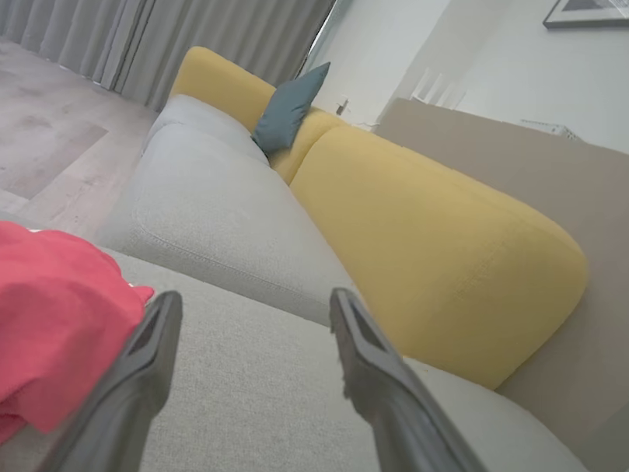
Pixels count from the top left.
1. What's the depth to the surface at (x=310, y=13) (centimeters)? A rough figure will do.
Around 350 cm.
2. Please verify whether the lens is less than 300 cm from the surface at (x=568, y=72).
Yes
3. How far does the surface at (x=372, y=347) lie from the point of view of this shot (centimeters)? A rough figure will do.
It's 8 cm away.
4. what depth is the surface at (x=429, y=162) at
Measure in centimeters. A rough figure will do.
About 109 cm from the camera.
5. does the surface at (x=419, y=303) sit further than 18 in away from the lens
Yes
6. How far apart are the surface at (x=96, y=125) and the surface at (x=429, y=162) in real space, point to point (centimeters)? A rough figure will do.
The distance is about 191 cm.
